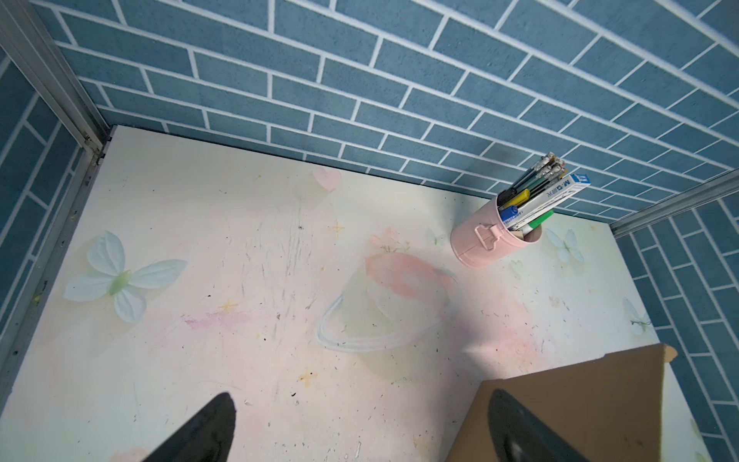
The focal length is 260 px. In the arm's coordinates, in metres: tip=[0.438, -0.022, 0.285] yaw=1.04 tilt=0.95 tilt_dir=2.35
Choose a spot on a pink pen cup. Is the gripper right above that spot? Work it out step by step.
Pink pen cup: pixel (491, 239)
Going straight down, the gripper lands at: (283, 391)
Error right in the picture ≈ 0.305 m
Error up in the picture ≈ 0.207 m
Picture right, in the arm's axes = (cos(yaw), sin(yaw)) = (cos(1.04), sin(1.04)) = (0.506, 0.862)
Picture up, in the arm's axes = (-sin(yaw), cos(yaw)) = (-0.862, 0.506)
Move = error right × picture right + error up × picture up = 0.305 × (0.506, 0.862) + 0.207 × (-0.862, 0.506) = (-0.024, 0.368) m
Target = tip + move = (0.438, -0.022) + (-0.024, 0.368) = (0.414, 0.346) m
Distance to move = √((-0.024)² + 0.368²) = 0.369 m
Lined up (within 0.02 m)? 0.369 ≥ 0.02, so no
